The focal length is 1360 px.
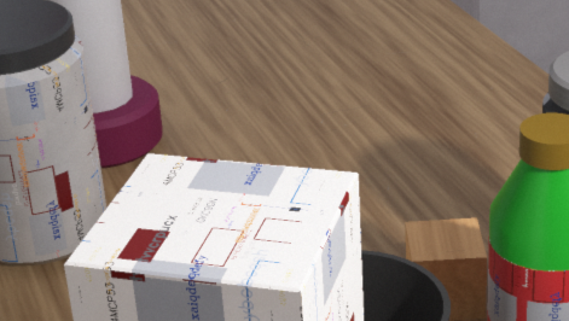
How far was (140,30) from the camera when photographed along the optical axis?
1094 millimetres

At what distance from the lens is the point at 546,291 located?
0.621 meters

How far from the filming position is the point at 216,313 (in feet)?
1.310

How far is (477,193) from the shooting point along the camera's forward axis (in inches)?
33.22

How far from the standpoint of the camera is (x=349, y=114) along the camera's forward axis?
94.7cm

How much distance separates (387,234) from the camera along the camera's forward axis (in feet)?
2.654

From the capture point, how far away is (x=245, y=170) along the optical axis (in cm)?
44.8

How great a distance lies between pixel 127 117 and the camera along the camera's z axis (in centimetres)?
88.9

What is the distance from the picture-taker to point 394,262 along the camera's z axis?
2.051 feet
